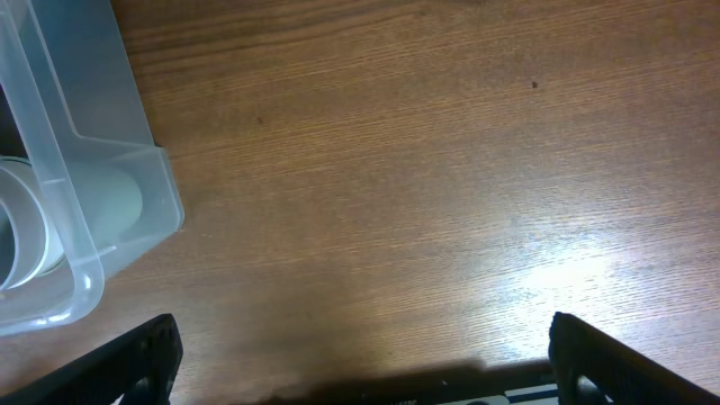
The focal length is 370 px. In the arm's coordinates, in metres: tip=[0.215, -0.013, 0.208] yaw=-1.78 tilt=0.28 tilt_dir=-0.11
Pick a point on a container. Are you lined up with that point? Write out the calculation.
Container: pixel (101, 167)
Spot straight below the gripper: (365, 204)
Gap right in the picture ≈ -0.190 m
Gap up in the picture ≈ 0.034 m
Picture right, in the arm's axes = (cos(yaw), sin(yaw)) = (cos(-1.78), sin(-1.78)) = (-0.208, -0.978)
Picture up, in the arm's axes = (-sin(yaw), cos(yaw)) = (0.978, -0.208)
Move = gap right × picture right + gap up × picture up = -0.190 × (-0.208, -0.978) + 0.034 × (0.978, -0.208) = (0.073, 0.179) m
Target = tip + move = (0.215, -0.013) + (0.073, 0.179) = (0.288, 0.166) m
Length of the move = √(0.073² + 0.179²) = 0.193 m
Lined up (within 0.02 m)? 0.193 ≥ 0.02, so no
